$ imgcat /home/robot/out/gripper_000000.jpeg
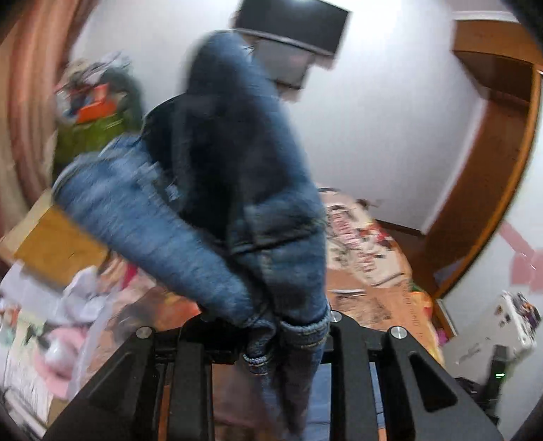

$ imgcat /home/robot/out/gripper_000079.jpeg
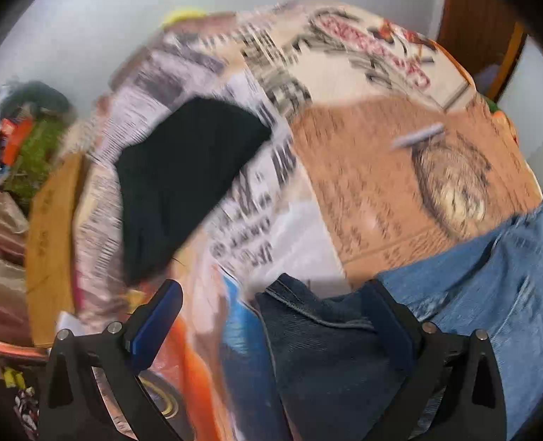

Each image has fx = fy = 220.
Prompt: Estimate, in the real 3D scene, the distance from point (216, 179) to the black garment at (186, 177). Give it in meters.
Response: 0.05m.

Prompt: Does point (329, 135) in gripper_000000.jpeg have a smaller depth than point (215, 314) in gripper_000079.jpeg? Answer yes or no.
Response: No.

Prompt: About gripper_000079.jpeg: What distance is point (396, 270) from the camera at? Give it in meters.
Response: 0.11m.

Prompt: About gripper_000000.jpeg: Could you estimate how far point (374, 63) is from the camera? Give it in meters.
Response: 1.19m.

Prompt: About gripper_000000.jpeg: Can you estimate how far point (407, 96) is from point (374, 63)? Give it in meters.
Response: 0.40m.

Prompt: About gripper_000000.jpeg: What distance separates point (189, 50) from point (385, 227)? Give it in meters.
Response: 2.40m.

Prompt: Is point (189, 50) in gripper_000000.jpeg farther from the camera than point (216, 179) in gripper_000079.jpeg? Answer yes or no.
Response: Yes.

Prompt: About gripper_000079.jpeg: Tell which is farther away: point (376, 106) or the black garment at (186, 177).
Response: The black garment at (186, 177).

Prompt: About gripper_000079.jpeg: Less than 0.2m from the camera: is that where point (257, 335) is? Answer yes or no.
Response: Yes.

